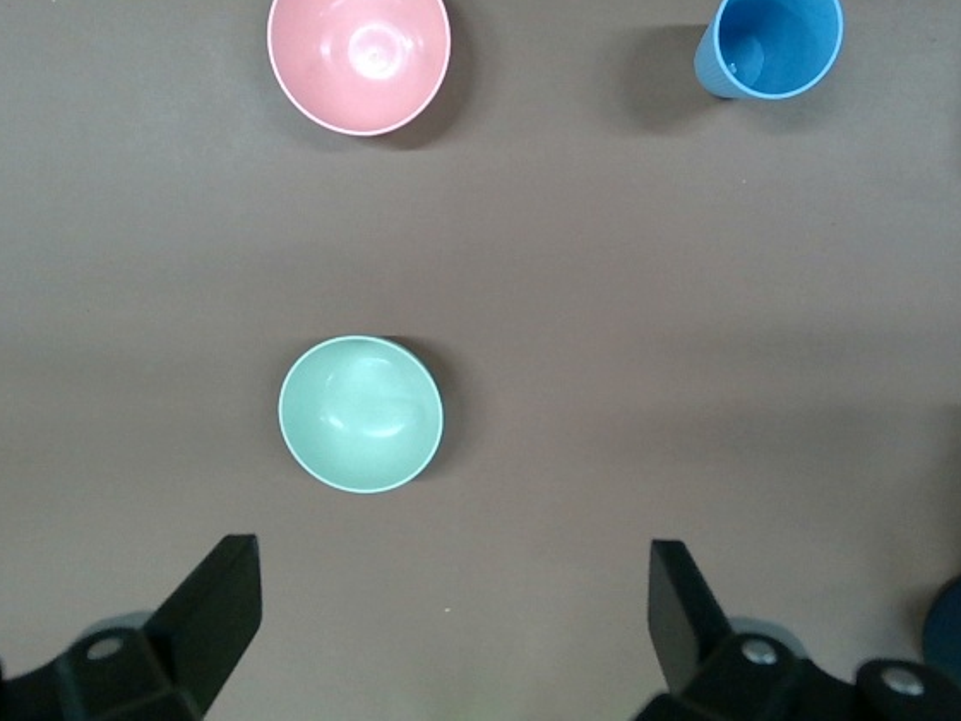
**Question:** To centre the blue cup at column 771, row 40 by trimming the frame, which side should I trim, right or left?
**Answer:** Left.

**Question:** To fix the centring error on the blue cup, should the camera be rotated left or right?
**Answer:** Right.

